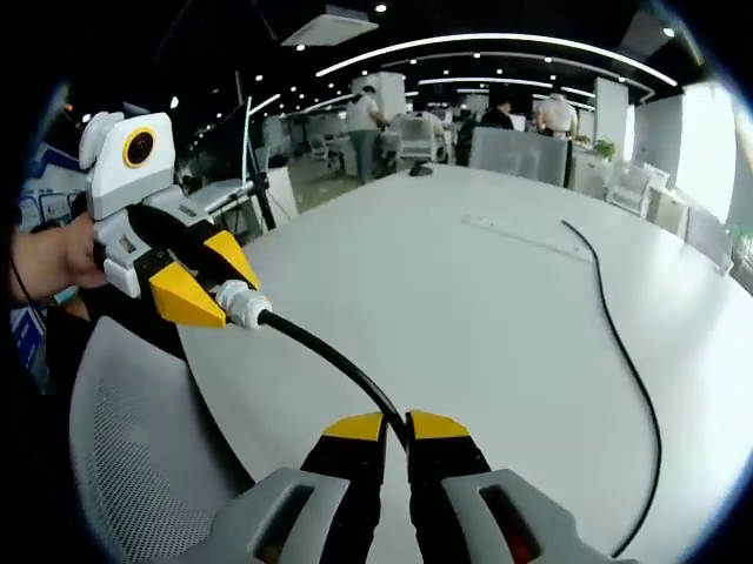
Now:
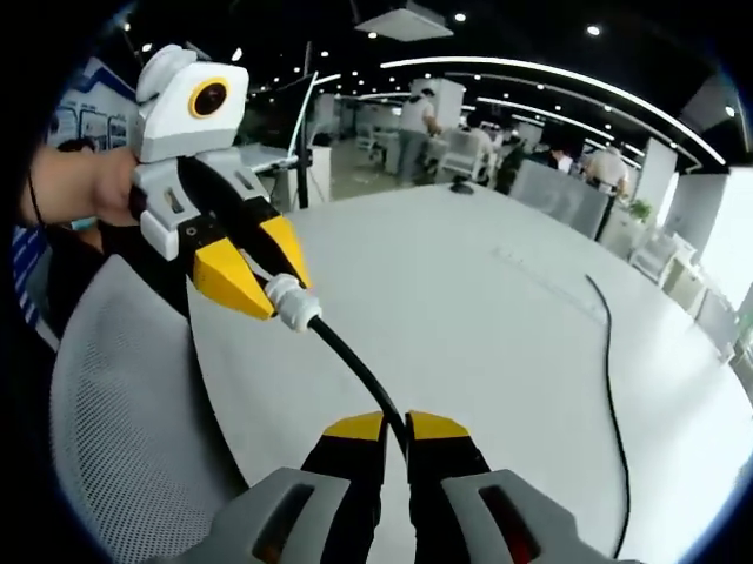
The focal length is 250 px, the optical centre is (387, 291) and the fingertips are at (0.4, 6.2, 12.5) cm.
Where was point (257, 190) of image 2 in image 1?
[200, 216]
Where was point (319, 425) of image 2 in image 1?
[321, 426]
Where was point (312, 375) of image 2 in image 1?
[304, 379]
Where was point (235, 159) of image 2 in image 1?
[178, 194]
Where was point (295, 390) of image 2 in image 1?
[292, 397]
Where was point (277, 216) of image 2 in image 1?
[219, 232]
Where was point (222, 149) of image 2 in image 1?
[165, 189]
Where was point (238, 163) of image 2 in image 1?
[181, 198]
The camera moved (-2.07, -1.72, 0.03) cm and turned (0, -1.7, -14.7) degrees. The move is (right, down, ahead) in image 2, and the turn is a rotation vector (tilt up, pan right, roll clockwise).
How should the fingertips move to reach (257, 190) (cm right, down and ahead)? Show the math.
Match in image 1: (200, 216)
Lens distortion: too large to triangulate
Estimated depth ≈ 13.5 cm
Right of the camera ≈ -8.4 cm
Down from the camera ≈ -6.5 cm
Offset = (right, down, depth) − fingertips = (-8.4, -6.5, 13.5) − (0.4, 6.2, 12.5) = (-8.8, -12.7, 1.0) cm
Between the fingers? no
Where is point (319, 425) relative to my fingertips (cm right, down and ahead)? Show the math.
Match in image 1: (321, 426)
Lens distortion: too large to triangulate
Estimated depth ≈ 21.2 cm
Right of the camera ≈ -6.7 cm
Down from the camera ≈ 13.1 cm
Offset = (right, down, depth) − fingertips = (-6.7, 13.1, 21.2) − (0.4, 6.2, 12.5) = (-7.1, 6.9, 8.7) cm
Between the fingers? no
